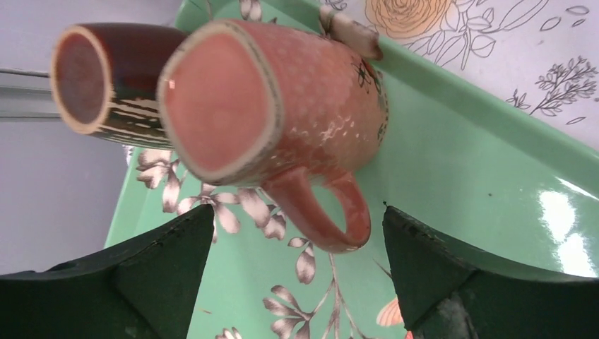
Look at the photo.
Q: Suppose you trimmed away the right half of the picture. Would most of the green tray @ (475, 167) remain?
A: no
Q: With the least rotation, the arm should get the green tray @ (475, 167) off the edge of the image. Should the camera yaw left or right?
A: left
